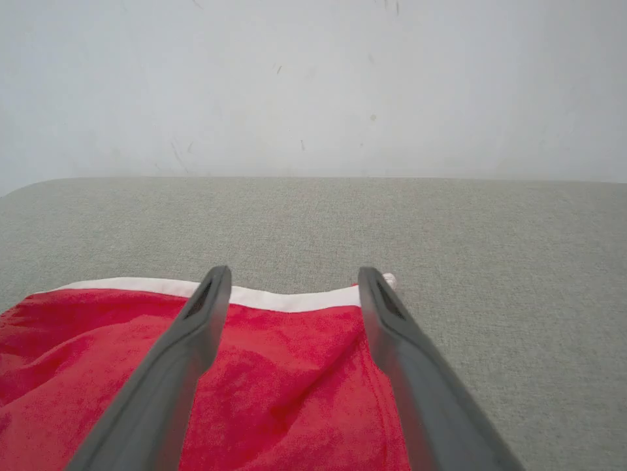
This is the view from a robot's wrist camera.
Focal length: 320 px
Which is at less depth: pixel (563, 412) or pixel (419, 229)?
pixel (563, 412)
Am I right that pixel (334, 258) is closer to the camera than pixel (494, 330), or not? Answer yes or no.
no
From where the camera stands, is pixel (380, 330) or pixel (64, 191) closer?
pixel (380, 330)
